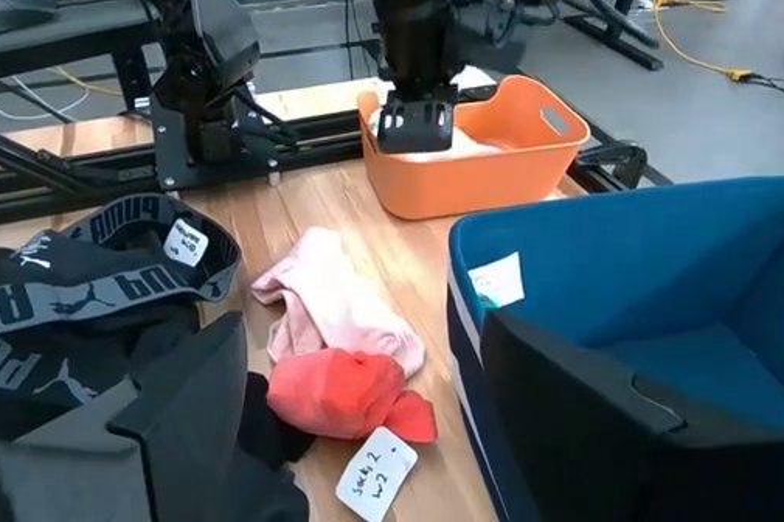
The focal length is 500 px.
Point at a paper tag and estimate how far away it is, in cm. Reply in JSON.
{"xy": [376, 473], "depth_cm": 30.8}
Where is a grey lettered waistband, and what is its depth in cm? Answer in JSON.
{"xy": [84, 328], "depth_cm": 29.1}
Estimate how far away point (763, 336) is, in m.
0.373
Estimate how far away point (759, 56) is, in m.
2.908
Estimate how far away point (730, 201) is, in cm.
33.4
